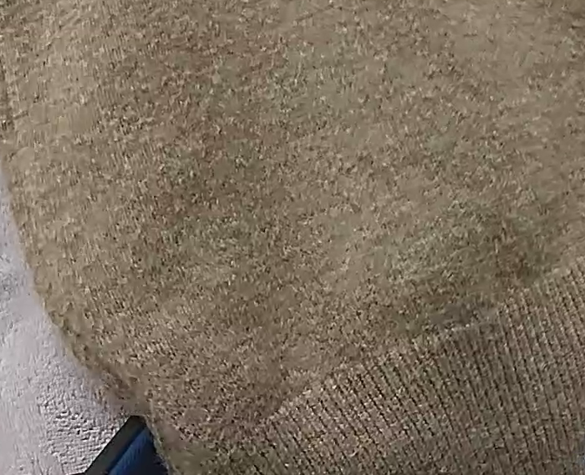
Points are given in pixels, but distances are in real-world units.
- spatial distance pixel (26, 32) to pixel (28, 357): 7.6 cm.
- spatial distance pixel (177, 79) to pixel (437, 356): 8.3 cm.
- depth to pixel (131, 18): 10.3 cm.
